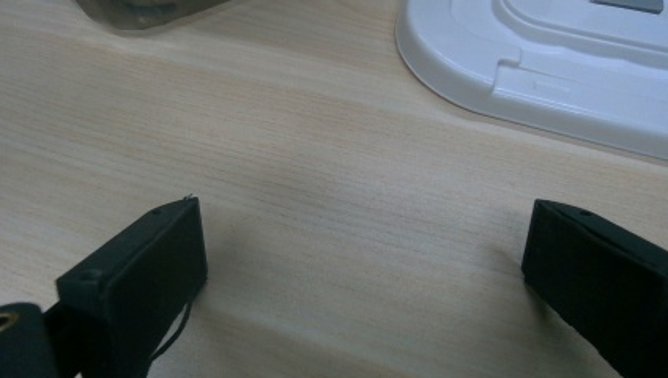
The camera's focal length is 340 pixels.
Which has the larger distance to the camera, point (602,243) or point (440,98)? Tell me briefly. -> Point (440,98), by depth.
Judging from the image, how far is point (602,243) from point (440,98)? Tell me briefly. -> About 3.1 inches apart.
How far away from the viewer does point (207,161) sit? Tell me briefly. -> About 4.5 inches.
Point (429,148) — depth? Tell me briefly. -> About 4.6 inches from the camera.
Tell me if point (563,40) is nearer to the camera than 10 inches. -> yes
